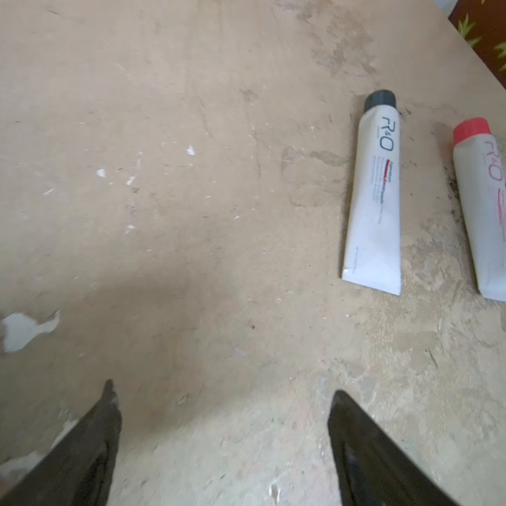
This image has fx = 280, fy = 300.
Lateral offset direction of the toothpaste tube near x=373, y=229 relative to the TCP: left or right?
Right.
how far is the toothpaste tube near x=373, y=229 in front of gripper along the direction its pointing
14.4 cm.
